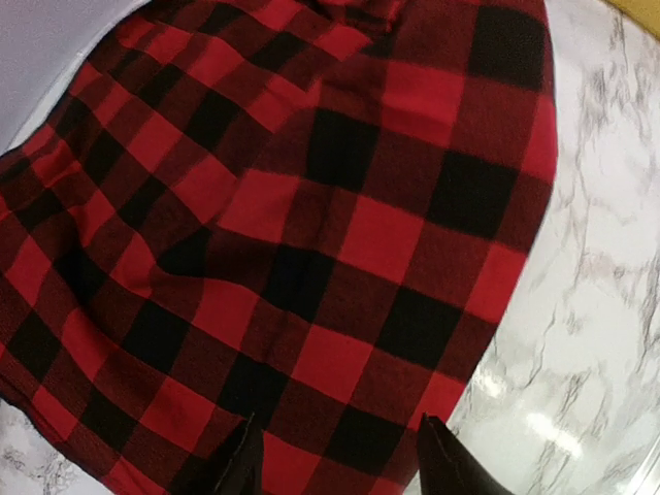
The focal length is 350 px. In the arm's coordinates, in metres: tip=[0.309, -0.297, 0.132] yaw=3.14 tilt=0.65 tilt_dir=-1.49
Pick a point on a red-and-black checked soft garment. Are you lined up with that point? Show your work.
Red-and-black checked soft garment: pixel (271, 211)
Where the gripper would land, going straight down: (351, 384)
Gap right in the picture: about -0.045 m
Gap up in the picture: about 0.103 m
Picture right, in the arm's axes = (cos(yaw), sin(yaw)) = (cos(3.14), sin(3.14)) = (-1.000, 0.002)
Picture up, in the arm's axes = (-sin(yaw), cos(yaw)) = (-0.002, -1.000)
Move = gap right * picture right + gap up * picture up = -0.045 * (-1.000, 0.002) + 0.103 * (-0.002, -1.000) = (0.045, -0.103) m
New position = tip + move = (0.309, -0.297) + (0.045, -0.103) = (0.354, -0.400) m
Distance to move = sqrt(0.045^2 + (-0.103)^2) = 0.112 m
Lined up (within 0.02 m)? 0.112 >= 0.02, so no
